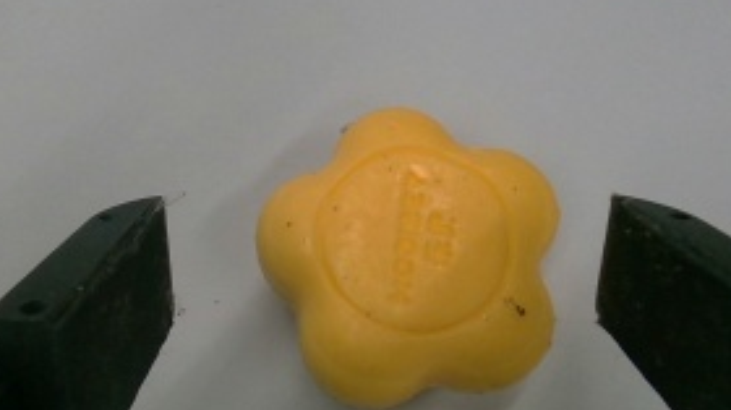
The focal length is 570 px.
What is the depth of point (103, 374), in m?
0.073
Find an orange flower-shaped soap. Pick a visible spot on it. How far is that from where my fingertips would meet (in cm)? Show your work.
Where the fingertips would meet: at (374, 233), depth ≈ 11.4 cm
Orange flower-shaped soap: at (405, 236), depth ≈ 11.2 cm
Forward = object depth − fingertip depth = 11.2 − 11.4 = -0.2 cm
Right of the fingertips ≈ 0.6 cm
Down from the fingertips ≈ 0.0 cm
Total distance = √(forward² + right² + down²) = √((-0.2)² + 0.6² + 0.0²) = 0.6 cm
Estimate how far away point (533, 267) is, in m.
0.113
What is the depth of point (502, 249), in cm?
11.2
